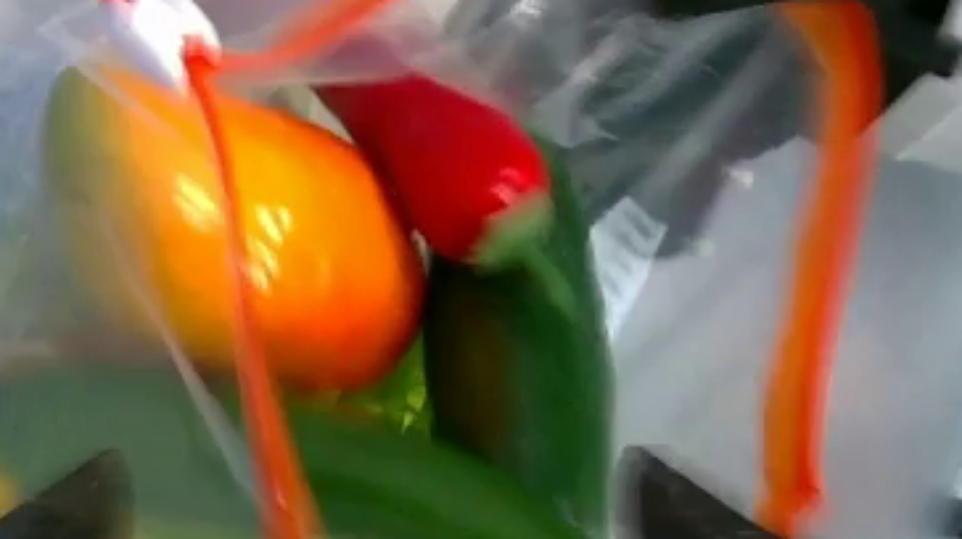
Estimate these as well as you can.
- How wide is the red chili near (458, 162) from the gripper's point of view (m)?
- 0.027 m
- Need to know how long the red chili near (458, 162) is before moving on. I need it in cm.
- 4.3 cm
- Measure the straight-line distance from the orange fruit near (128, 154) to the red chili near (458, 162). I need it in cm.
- 6.4 cm
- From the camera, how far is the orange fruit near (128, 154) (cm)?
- 17.6 cm
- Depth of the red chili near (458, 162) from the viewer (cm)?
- 20.2 cm
